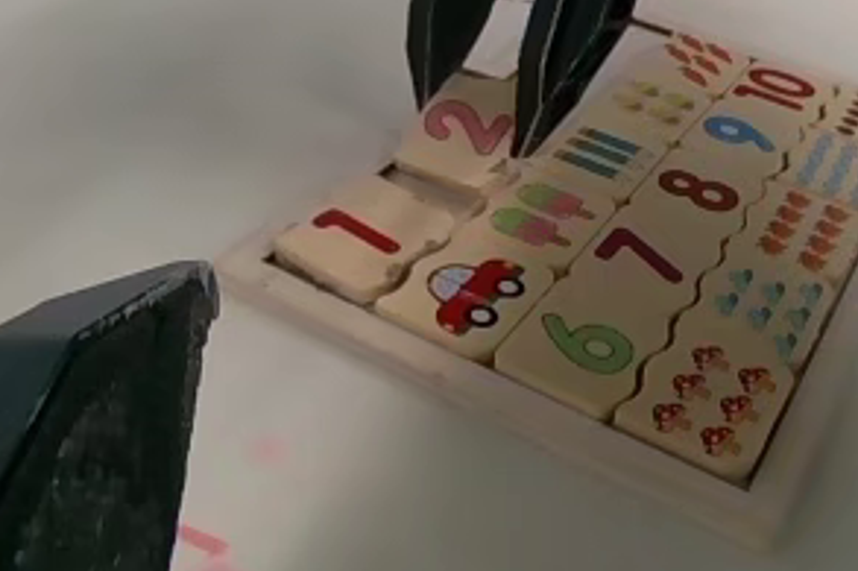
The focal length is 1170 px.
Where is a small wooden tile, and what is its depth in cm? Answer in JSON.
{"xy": [458, 139], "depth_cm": 29.7}
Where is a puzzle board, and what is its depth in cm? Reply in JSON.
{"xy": [648, 294], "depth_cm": 26.5}
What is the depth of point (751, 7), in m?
0.427
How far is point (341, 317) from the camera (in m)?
0.248
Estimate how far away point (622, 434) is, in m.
0.230
